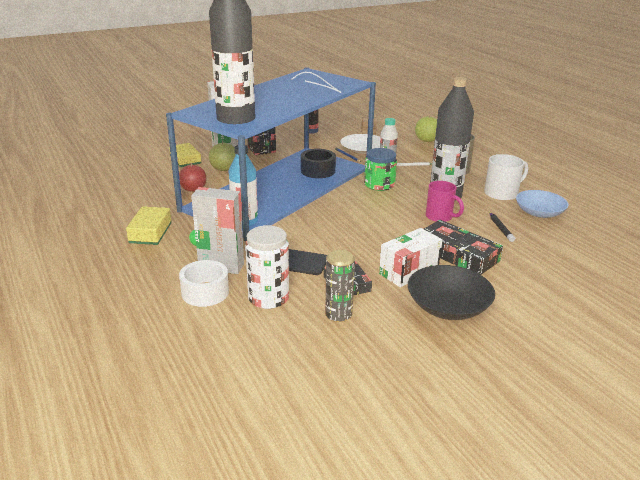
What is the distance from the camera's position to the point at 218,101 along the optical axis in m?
1.383

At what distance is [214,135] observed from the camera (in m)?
1.856

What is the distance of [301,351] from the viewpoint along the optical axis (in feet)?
3.681

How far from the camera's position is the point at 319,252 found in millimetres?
1415

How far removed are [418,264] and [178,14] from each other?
9.001 feet

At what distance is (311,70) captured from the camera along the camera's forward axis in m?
1.783

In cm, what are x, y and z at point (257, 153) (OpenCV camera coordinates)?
(-18.8, -26.1, 189.3)

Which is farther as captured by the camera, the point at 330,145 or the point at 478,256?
the point at 330,145

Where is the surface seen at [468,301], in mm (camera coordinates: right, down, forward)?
(296, 123, 1252)

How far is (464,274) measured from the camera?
1.283 meters

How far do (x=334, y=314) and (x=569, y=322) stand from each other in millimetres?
452

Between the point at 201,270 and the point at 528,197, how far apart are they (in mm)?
874

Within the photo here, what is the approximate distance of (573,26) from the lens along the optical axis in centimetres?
359.2

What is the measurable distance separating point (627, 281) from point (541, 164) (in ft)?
2.029

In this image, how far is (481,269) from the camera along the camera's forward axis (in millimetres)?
1335

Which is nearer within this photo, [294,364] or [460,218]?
[294,364]

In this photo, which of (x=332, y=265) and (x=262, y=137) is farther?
(x=262, y=137)
